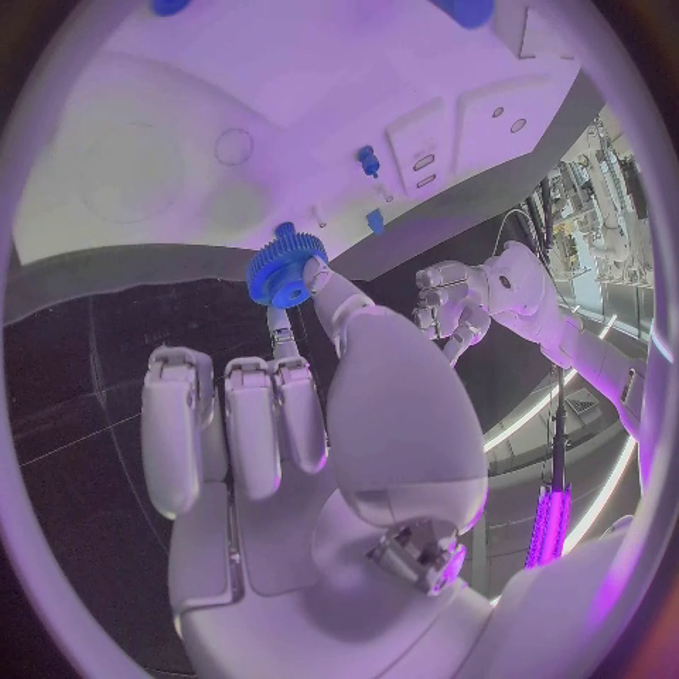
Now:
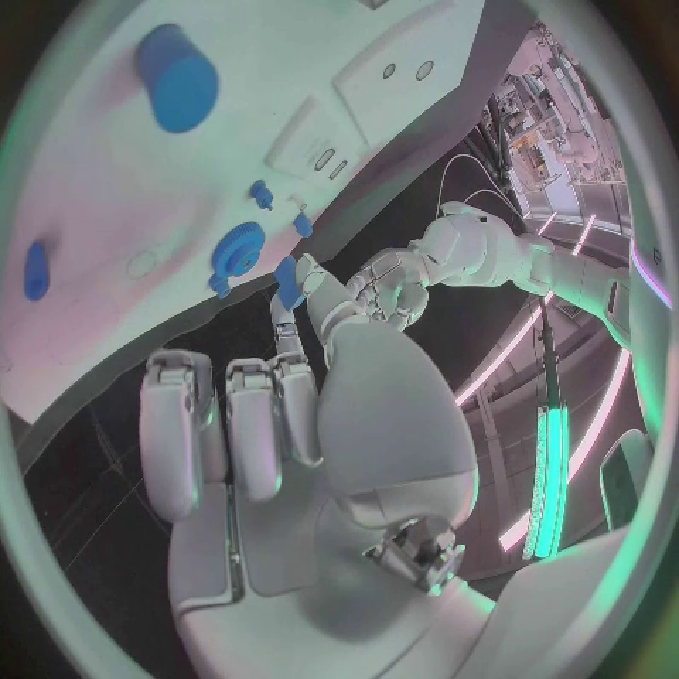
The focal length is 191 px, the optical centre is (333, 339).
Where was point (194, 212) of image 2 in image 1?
[311, 131]
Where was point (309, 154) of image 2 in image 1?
[417, 148]
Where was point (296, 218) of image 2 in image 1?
[371, 212]
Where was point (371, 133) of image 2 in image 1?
[461, 161]
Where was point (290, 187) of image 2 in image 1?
[387, 172]
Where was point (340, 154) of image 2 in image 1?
[434, 166]
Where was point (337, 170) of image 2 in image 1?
[425, 181]
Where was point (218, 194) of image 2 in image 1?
[338, 131]
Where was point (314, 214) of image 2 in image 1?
[389, 215]
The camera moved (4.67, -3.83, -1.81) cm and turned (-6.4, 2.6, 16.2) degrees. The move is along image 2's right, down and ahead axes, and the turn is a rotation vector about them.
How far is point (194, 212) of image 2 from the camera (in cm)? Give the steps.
Same point in image 1: (311, 131)
Lens distortion: too large to triangulate
Estimated depth ≈ 9.9 cm
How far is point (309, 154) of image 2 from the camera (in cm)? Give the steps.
Same point in image 1: (417, 148)
Lens distortion: too large to triangulate
Estimated depth ≈ 13.0 cm
